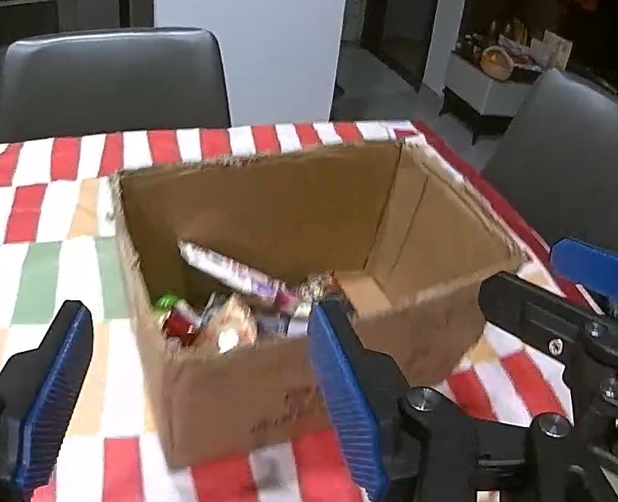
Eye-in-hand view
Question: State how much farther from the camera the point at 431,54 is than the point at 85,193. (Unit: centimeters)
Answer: 219 centimetres, approximately.

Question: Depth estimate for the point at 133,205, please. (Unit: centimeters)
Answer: The camera is 29 centimetres from the point at 133,205.

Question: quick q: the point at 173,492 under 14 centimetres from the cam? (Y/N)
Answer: N

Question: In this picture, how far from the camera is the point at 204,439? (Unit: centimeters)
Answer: 26 centimetres.

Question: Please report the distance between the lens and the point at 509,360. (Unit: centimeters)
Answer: The depth is 41 centimetres.

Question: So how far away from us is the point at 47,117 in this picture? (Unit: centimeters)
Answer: Roughly 63 centimetres.

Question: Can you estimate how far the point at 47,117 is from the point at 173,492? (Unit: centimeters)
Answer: Approximately 60 centimetres.

